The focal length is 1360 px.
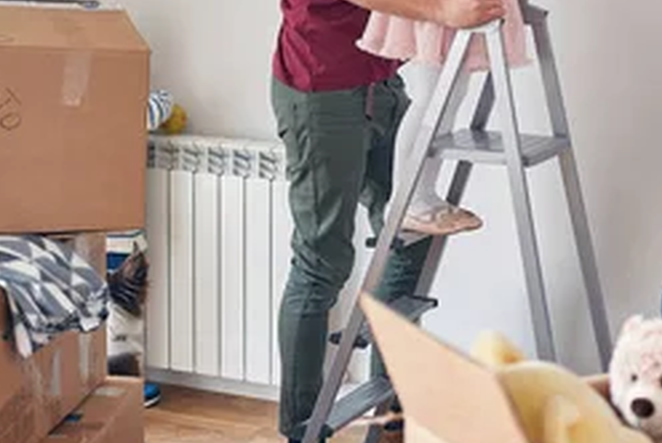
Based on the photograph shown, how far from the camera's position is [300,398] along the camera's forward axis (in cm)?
275

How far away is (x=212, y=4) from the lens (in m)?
3.34

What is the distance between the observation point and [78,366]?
8.02 ft

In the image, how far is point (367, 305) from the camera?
4.41 feet

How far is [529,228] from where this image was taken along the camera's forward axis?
2.42 meters

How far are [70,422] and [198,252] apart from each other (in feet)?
3.26

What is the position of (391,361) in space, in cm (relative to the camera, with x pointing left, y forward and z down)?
(-6, 135, 14)

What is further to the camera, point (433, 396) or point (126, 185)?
point (126, 185)

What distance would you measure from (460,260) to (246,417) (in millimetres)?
644

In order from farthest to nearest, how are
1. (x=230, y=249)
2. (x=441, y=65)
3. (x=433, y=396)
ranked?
1. (x=230, y=249)
2. (x=441, y=65)
3. (x=433, y=396)

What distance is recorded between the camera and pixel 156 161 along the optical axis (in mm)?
3340

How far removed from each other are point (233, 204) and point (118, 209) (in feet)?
3.55

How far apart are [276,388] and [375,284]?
2.88ft

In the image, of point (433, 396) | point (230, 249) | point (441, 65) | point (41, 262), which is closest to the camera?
point (433, 396)

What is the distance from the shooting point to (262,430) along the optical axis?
128 inches

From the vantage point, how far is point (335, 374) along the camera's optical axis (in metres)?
2.58

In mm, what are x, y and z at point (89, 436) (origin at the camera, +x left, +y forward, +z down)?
(390, 2339, 348)

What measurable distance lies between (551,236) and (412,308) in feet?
1.43

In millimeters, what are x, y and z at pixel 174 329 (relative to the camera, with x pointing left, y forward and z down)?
(373, 3414, 258)

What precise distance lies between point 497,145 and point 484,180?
22.6 inches

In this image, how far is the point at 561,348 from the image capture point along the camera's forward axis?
10.0 ft

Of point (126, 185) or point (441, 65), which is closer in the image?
point (126, 185)

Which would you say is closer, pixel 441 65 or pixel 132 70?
pixel 132 70
